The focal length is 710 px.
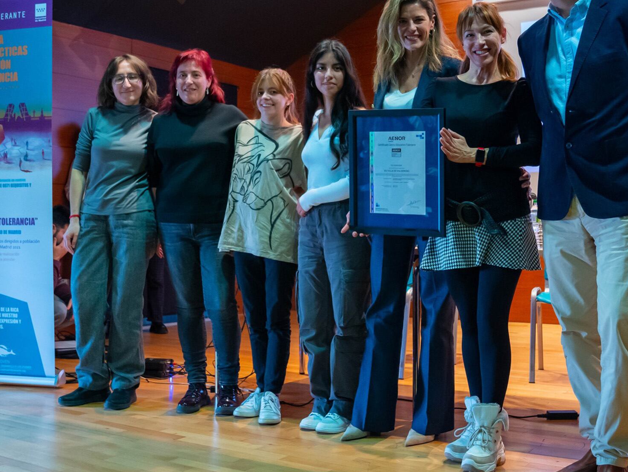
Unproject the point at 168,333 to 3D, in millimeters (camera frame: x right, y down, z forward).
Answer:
(-1186, 798, 5836)

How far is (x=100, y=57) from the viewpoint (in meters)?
6.05

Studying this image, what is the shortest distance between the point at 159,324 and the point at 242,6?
3.06 meters

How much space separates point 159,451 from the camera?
2551mm

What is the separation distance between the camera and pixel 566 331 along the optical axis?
2.11 m

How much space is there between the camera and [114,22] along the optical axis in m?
6.05

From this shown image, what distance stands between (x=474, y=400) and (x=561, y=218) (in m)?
0.66

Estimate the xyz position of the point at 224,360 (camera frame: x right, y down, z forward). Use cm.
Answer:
(-40, 55, 315)

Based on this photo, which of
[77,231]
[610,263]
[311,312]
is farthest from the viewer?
[77,231]

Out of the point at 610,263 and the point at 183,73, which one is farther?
the point at 183,73

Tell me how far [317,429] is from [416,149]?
1139 millimetres

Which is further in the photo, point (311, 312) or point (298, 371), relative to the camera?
point (298, 371)

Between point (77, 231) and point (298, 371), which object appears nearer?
point (77, 231)

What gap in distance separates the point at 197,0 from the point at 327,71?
13.0ft

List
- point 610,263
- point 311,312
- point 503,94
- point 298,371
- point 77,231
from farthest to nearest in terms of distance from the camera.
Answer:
1. point 298,371
2. point 77,231
3. point 311,312
4. point 503,94
5. point 610,263

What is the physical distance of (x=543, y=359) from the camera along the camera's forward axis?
4.44m

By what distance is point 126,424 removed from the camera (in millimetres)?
2958

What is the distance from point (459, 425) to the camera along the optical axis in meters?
2.85

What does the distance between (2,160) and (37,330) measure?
2.98 ft

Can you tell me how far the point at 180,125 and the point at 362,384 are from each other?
4.62 feet

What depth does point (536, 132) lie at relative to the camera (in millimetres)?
2228

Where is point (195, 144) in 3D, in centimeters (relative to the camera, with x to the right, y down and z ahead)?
(-52, -40, 311)

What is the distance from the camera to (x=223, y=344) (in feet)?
10.3
